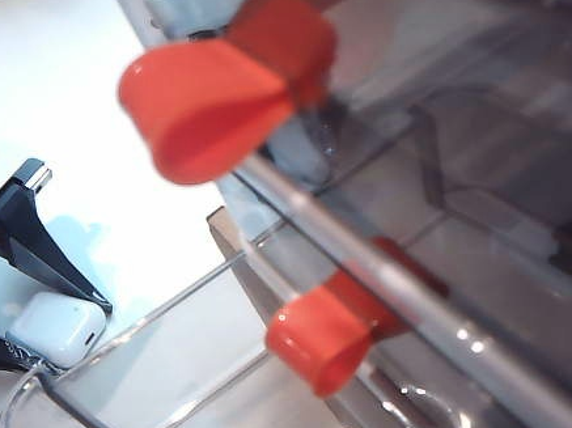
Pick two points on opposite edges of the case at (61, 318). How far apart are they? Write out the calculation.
Actual size ≈ 4.1 cm
Edge pixels: (39, 357), (75, 297)
Size in the image = sqrt((75 - 39)^2 + (357 - 297)^2) = 70 px
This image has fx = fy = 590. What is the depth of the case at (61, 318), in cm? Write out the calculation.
Depth = focal length * actual size / size in the image = 590 * 4.1 / 70 = 34.6 cm
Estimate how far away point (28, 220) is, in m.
0.350
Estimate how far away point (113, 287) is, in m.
0.386
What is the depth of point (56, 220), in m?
0.449
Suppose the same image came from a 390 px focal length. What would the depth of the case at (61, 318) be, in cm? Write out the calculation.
Depth = focal length * actual size / size in the image = 390 * 4.1 / 70 = 22.8 cm
